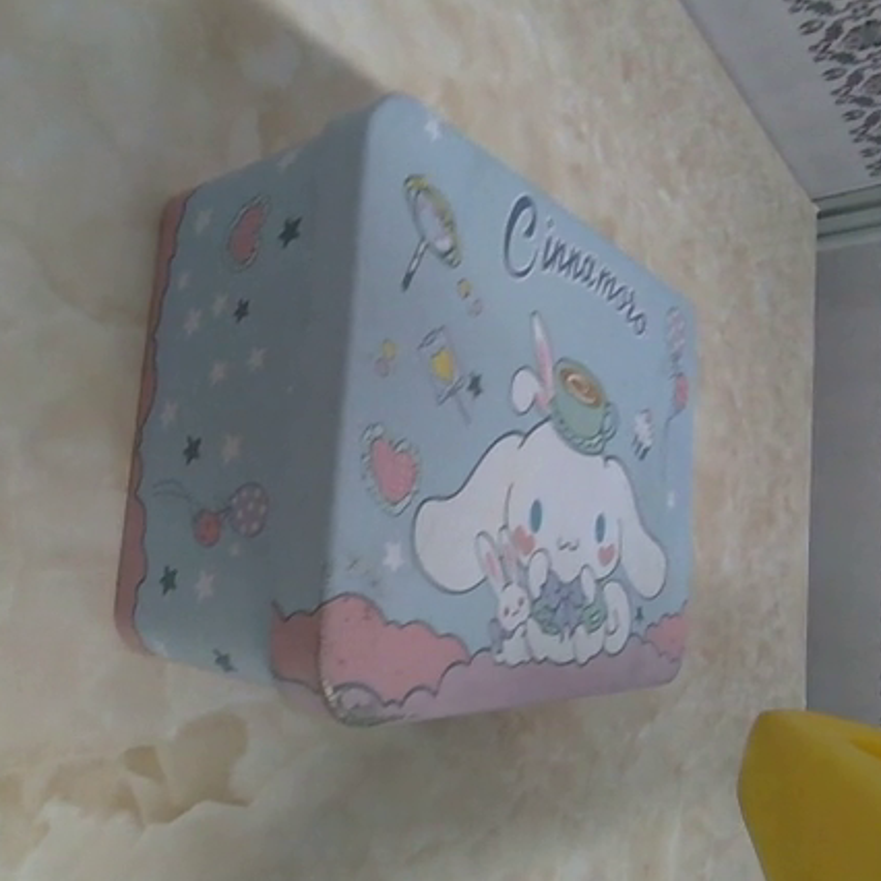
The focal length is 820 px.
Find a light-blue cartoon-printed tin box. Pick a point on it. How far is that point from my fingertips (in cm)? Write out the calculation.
Where the fingertips would meet: pixel (338, 746), depth: about 9.4 cm
Light-blue cartoon-printed tin box: pixel (412, 472), depth: about 16.8 cm
Ahead = object depth - fingertip depth = 16.8 - 9.4 = 7.4 cm
Right of the fingertips: about 1.6 cm
Down from the fingertips: about -2.9 cm
Distance = sqrt(ahead^2 + right^2 + down^2) = sqrt(7.4^2 + 1.6^2 + (-2.9)^2) = 8.1 cm
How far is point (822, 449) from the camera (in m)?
0.724
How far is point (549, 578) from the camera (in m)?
0.206
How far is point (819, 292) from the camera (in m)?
0.753
